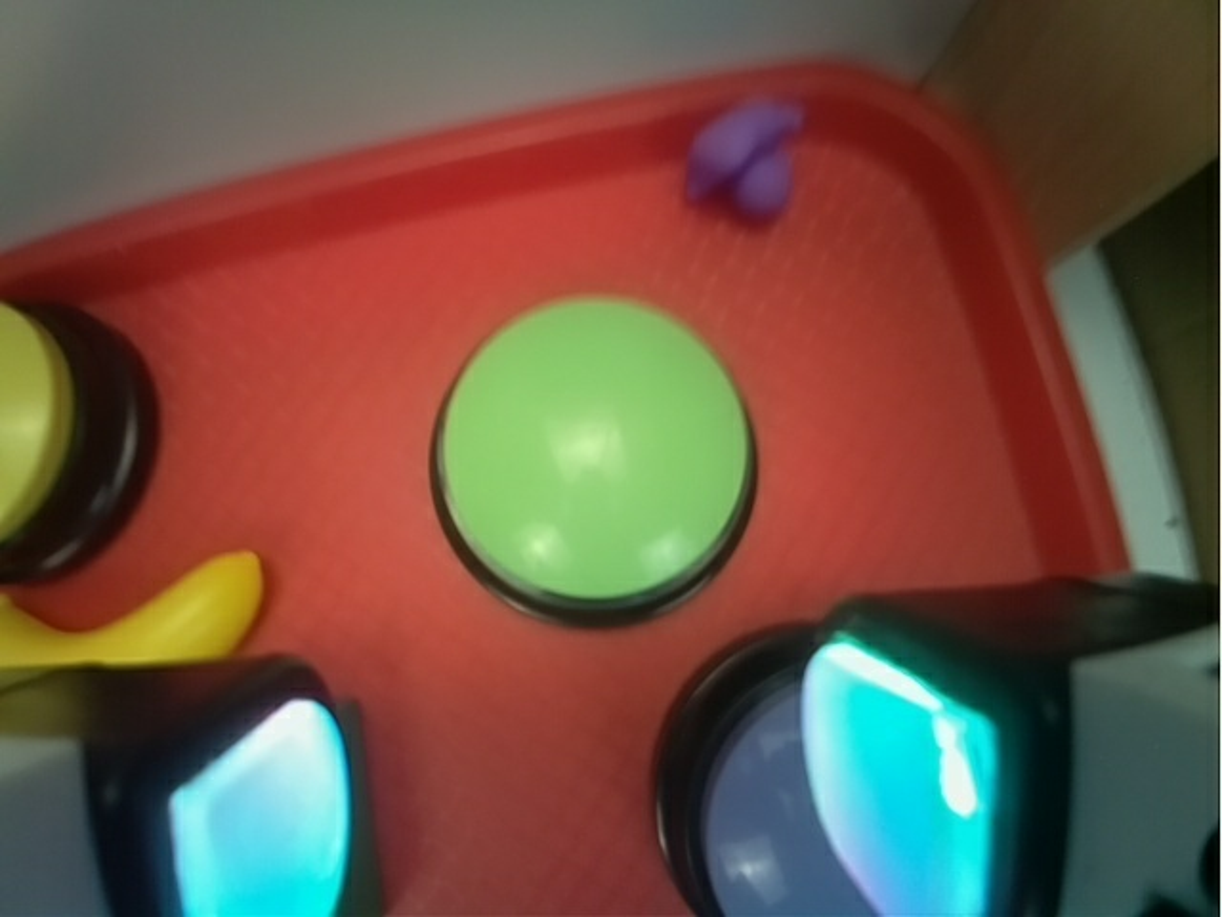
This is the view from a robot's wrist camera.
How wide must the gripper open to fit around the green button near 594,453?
7.4 cm.
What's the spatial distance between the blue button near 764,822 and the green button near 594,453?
8.9 cm.
